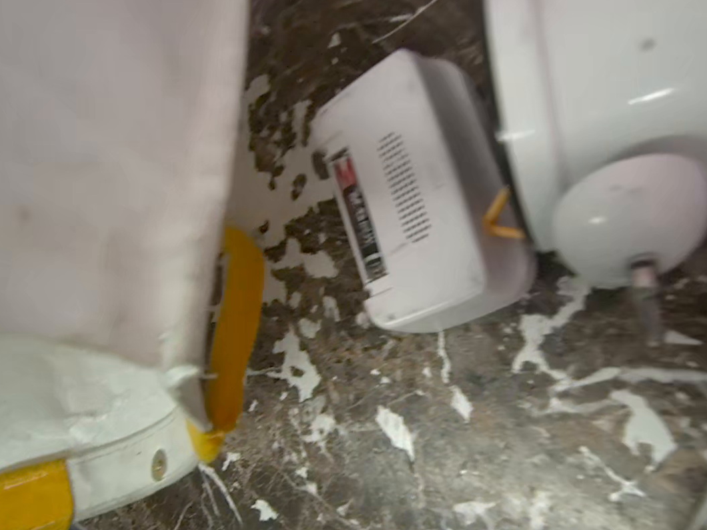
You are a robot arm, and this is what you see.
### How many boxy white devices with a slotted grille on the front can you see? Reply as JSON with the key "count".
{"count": 1}

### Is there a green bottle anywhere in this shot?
No, there's no green bottle in view.

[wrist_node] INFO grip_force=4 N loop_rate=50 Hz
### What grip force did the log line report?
4 N

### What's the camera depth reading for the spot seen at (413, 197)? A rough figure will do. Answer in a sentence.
Measured from the camera, the spot seen at (413, 197) is 168 mm away.

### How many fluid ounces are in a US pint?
A US pint is 16 US fluid ounces.

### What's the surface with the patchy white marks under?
the white objects

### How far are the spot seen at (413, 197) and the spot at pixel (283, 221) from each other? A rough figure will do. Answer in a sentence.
The distance separating the spot seen at (413, 197) and the spot at pixel (283, 221) is roughly 114 mm.

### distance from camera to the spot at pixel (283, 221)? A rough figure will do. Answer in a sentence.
The distance from the camera to the spot at pixel (283, 221) is 264 mm.

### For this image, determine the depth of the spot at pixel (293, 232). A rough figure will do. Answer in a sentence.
Measured from the camera, the spot at pixel (293, 232) is 259 mm away.

